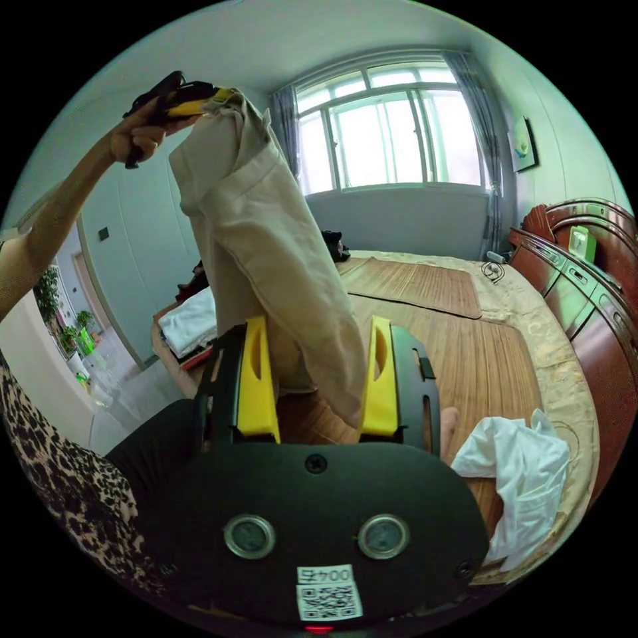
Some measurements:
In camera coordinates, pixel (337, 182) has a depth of 2002 millimetres.
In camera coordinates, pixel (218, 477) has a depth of 38 millimetres.
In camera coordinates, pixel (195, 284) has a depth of 1065 millimetres.
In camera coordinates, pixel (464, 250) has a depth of 1532 millimetres.
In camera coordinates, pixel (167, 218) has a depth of 1270 millimetres.
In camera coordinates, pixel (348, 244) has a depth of 2265 millimetres.
